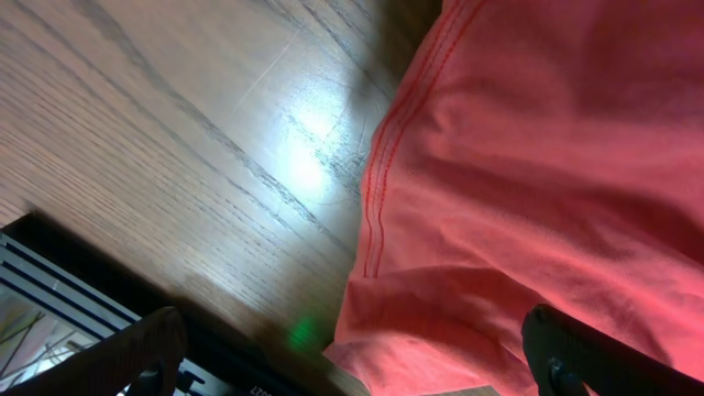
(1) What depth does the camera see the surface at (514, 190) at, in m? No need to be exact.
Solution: 0.16 m, roughly.
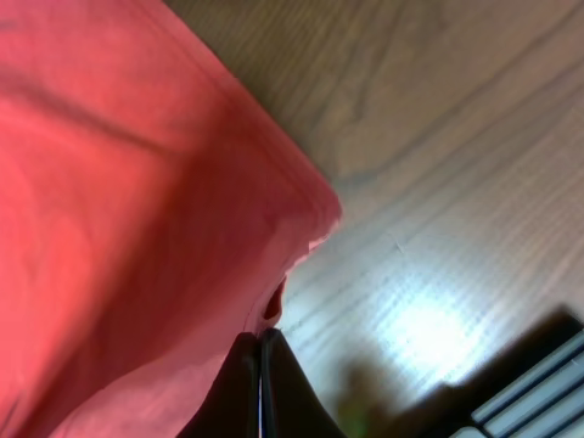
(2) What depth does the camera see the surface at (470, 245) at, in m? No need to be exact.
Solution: 0.29 m, roughly.
